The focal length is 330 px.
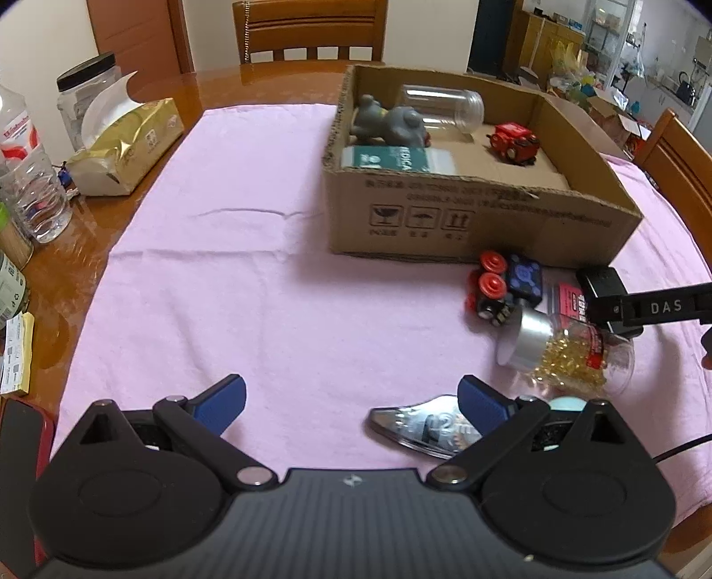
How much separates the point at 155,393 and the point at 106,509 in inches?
6.38

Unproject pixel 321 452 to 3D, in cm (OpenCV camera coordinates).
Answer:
(-1.7, 8.4, 16.8)

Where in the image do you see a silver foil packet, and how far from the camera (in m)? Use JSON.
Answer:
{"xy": [423, 425], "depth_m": 0.168}

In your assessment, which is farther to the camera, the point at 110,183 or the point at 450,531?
the point at 110,183

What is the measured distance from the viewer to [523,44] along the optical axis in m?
2.377

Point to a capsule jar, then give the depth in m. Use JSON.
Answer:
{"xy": [560, 351], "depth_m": 0.162}

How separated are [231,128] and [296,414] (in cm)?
35.0

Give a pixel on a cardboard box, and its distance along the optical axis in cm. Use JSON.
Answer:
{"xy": [481, 214], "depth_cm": 20.0}

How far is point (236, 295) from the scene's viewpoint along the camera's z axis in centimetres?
22.1

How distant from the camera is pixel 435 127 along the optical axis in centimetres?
34.0

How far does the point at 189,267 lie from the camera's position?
234 millimetres

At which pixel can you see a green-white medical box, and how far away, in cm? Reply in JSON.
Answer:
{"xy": [400, 161], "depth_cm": 22.2}

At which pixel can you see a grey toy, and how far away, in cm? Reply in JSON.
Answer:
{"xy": [392, 122], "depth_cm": 26.5}

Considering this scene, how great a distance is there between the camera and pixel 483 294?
0.657 ft

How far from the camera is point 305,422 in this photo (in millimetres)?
177

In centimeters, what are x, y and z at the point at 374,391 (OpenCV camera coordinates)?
(1.3, 5.4, 18.9)

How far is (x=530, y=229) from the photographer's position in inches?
8.16

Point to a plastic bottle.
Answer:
(26, 174)

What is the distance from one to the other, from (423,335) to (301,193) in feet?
0.539

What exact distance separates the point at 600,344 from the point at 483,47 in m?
4.098

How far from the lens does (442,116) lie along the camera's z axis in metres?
0.324

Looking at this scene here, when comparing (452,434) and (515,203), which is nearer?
(452,434)

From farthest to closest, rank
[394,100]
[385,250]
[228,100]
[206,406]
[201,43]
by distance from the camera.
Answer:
1. [201,43]
2. [228,100]
3. [394,100]
4. [385,250]
5. [206,406]
